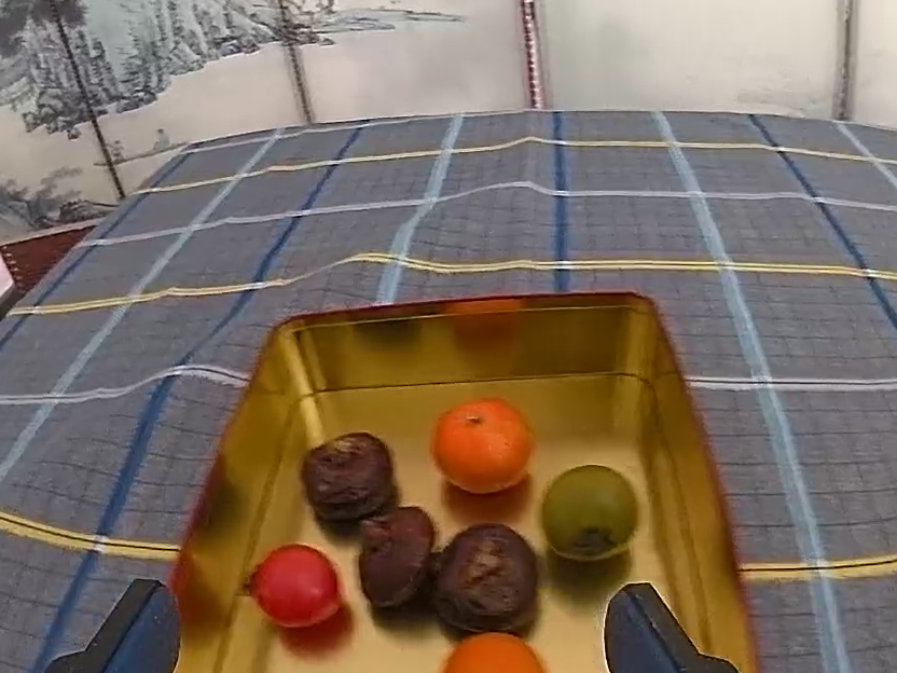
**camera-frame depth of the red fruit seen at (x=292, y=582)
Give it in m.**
0.225 metres

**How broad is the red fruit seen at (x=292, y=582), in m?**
0.030 metres

